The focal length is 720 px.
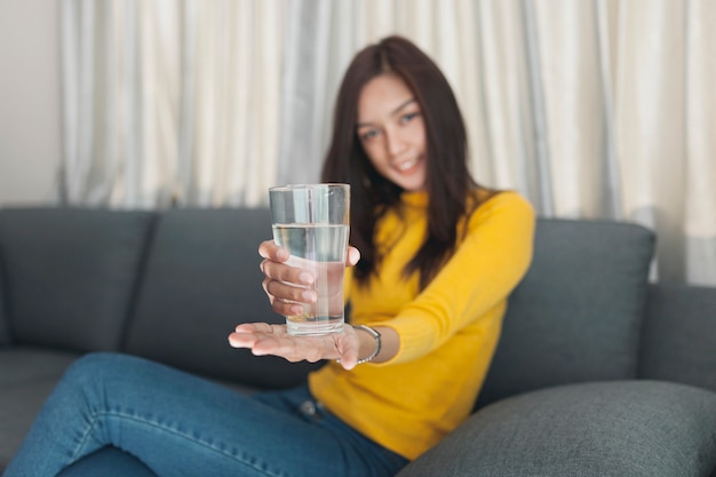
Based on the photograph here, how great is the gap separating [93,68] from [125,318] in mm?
1182

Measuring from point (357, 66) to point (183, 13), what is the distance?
1.41 meters

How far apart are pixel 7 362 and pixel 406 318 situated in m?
1.50

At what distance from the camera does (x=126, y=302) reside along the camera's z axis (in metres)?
2.16

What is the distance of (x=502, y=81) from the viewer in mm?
1855

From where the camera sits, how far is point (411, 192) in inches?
60.2

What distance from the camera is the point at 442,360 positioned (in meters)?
1.28

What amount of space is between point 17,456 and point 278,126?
142cm

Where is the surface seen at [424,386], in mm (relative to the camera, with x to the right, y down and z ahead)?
(119, 262, 1274)

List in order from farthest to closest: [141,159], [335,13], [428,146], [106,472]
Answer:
[141,159] → [335,13] → [428,146] → [106,472]

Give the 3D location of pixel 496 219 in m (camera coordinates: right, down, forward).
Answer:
(0.25, -0.03, 1.29)

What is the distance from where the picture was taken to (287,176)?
2.25m

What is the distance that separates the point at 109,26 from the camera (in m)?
2.78

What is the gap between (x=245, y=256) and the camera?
1902mm

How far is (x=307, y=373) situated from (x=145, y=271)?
0.70m

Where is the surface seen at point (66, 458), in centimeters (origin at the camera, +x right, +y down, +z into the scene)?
(-45, 34, 110)

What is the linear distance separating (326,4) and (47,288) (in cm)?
123

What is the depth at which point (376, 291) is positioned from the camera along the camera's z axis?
56.5 inches

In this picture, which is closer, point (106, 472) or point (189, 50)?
point (106, 472)

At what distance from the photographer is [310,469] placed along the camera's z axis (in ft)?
3.71

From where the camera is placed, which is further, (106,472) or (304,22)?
(304,22)

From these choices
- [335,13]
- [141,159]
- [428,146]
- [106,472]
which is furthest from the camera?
[141,159]
